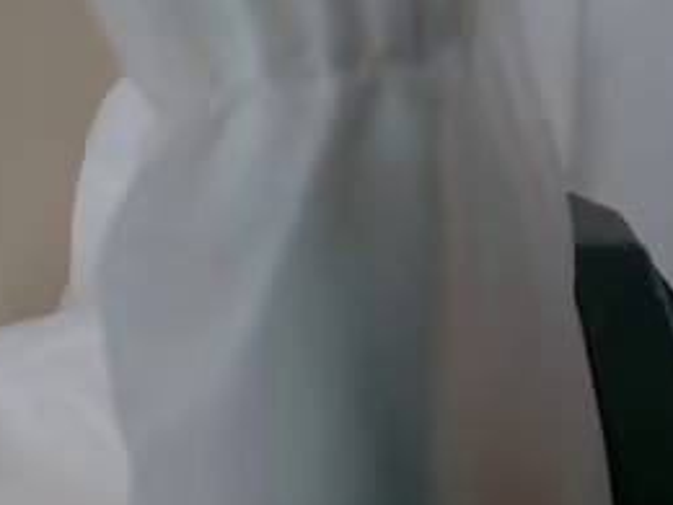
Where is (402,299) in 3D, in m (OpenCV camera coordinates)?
(0.005, 0.003, 0.076)

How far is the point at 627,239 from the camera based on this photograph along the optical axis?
82mm

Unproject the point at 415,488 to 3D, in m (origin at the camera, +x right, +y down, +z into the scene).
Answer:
(0.005, 0.016, 0.071)

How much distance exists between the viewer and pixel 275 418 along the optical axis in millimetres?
72

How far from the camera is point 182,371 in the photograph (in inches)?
2.77

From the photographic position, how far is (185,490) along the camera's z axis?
0.220ft

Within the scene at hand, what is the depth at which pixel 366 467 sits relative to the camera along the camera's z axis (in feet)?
0.232

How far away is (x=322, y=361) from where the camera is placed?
0.073 meters

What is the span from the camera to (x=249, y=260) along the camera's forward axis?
0.075 m

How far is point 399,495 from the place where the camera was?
7.0 centimetres

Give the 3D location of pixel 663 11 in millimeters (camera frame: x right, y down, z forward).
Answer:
(60, -45, 182)

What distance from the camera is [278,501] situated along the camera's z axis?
0.068 m
